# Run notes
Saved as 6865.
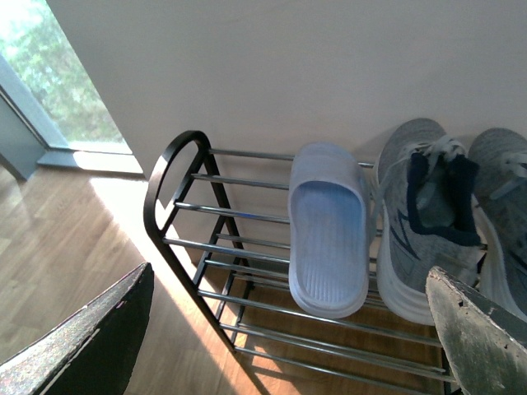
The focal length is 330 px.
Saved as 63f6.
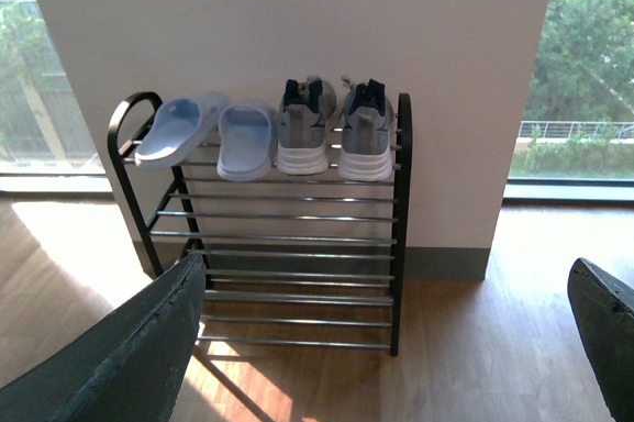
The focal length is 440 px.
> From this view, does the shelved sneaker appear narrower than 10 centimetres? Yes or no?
yes
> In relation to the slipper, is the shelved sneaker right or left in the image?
right
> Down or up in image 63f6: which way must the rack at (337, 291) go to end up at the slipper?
up
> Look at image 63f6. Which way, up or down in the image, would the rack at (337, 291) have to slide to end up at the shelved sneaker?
up
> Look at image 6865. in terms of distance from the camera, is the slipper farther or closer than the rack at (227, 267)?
closer
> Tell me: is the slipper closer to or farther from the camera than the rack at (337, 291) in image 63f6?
closer
